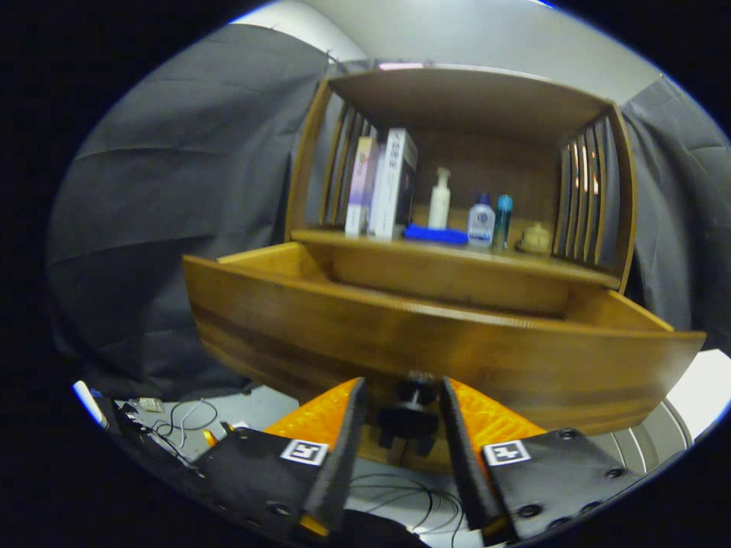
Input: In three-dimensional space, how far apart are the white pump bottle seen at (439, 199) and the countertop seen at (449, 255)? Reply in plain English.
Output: Measured point to point, the white pump bottle seen at (439, 199) and the countertop seen at (449, 255) are 27.4 cm apart.
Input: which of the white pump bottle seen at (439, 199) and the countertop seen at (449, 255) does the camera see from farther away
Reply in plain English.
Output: Measured from the camera, the farther of the white pump bottle seen at (439, 199) and the countertop seen at (449, 255) is the white pump bottle.
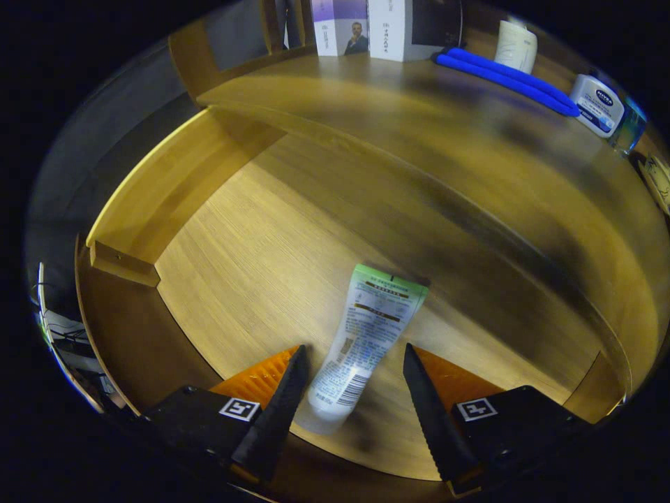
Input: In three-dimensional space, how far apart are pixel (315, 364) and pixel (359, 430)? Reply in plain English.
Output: Measured point to point, pixel (315, 364) and pixel (359, 430) are 7.4 cm apart.
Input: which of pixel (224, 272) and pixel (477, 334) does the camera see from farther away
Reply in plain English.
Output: Measured from the camera, the farther of pixel (224, 272) and pixel (477, 334) is pixel (224, 272).
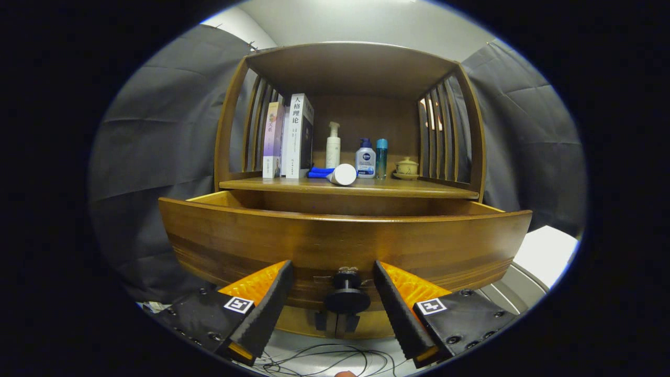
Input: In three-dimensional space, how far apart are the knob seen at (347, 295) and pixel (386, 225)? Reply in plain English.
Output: Measured point to point, the knob seen at (347, 295) and pixel (386, 225) are 7.1 cm apart.
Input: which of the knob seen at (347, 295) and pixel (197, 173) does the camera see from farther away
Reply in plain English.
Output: Measured from the camera, the farther of the knob seen at (347, 295) and pixel (197, 173) is pixel (197, 173).
